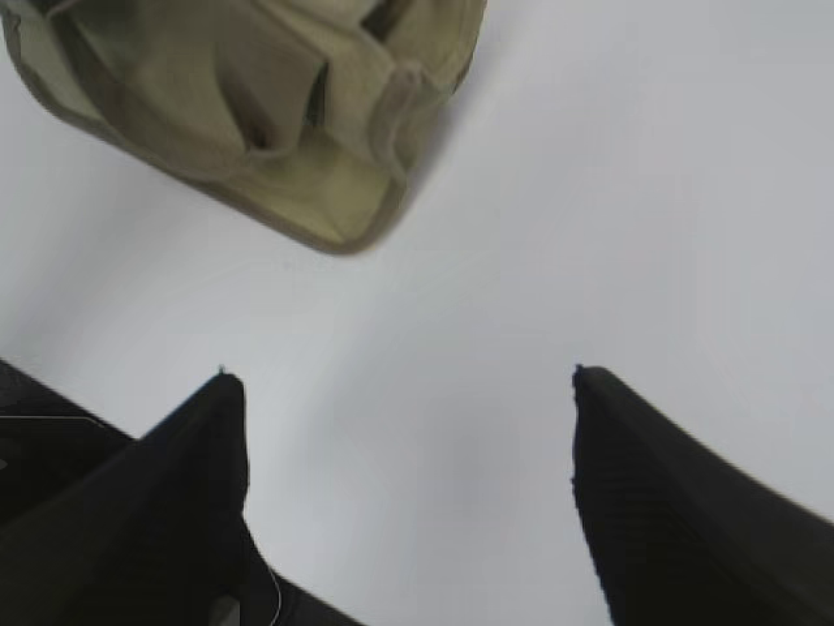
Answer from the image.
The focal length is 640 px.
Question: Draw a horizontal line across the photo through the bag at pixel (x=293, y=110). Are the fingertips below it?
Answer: Yes.

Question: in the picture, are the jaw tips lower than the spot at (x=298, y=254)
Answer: Yes.

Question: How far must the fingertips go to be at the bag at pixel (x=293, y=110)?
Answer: It's 20 cm.

